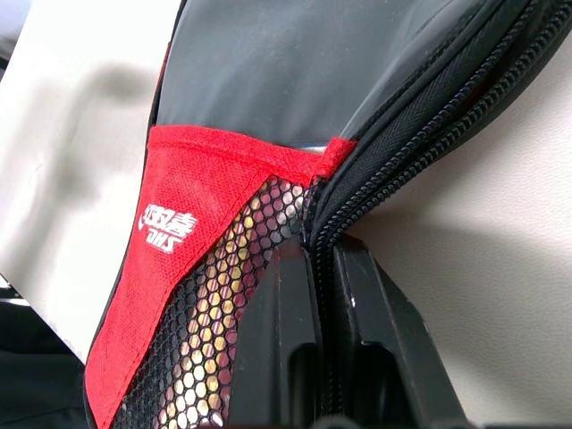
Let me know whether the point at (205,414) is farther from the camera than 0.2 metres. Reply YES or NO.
NO
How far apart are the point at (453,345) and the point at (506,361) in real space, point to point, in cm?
I get 1.2 centimetres.
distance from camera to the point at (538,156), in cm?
Maybe 8.7 centimetres.
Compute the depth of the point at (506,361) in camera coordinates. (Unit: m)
0.083 metres, roughly.
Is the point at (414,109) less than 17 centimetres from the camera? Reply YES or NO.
YES
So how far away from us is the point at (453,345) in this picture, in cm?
The point at (453,345) sits about 8.9 centimetres away.
